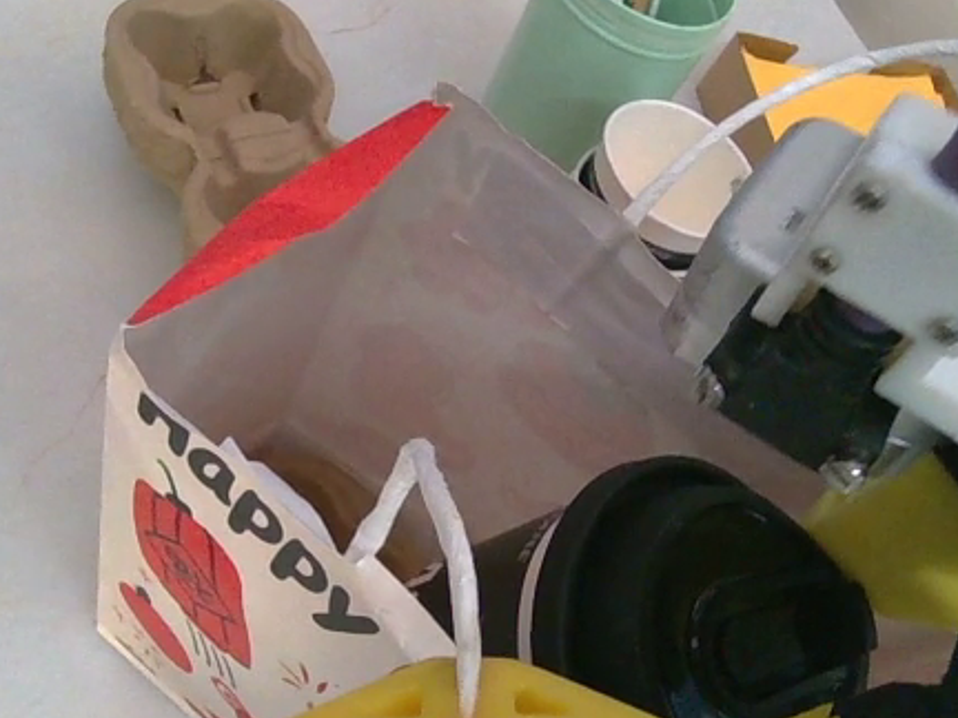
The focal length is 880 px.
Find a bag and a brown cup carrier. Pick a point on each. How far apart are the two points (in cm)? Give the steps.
Bag: at (433, 289), depth ≈ 28.7 cm
Brown cup carrier: at (220, 89), depth ≈ 48.9 cm
Difference in the image plane ≈ 18.3 cm
Depth difference = 48.9 - 28.7 = 20.2 cm
Straight-line distance = √(difference in the image plane² + depth difference²) = √(18.3² + 20.2²) = 27.3 cm
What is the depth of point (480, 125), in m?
0.23
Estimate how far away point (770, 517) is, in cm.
20.0
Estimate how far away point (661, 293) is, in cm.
23.5
